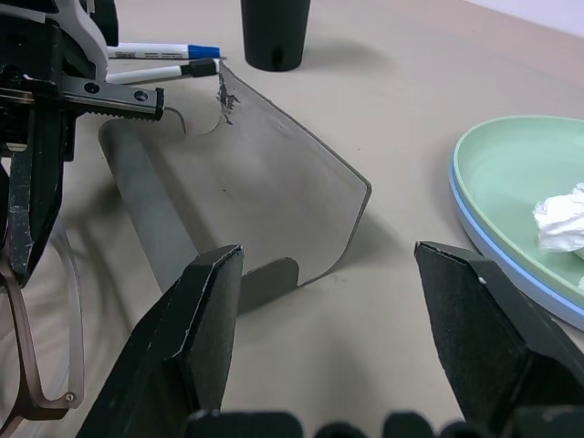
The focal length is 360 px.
farther one between the point at (51, 151) and the point at (529, 151): the point at (529, 151)
closest between the point at (520, 143) and the point at (280, 408): the point at (280, 408)
camera depth of the point at (23, 175): 13 cm
closer: the point at (314, 240) or the point at (166, 374): the point at (166, 374)
the point at (529, 151)–the point at (51, 151) distance: 26 cm
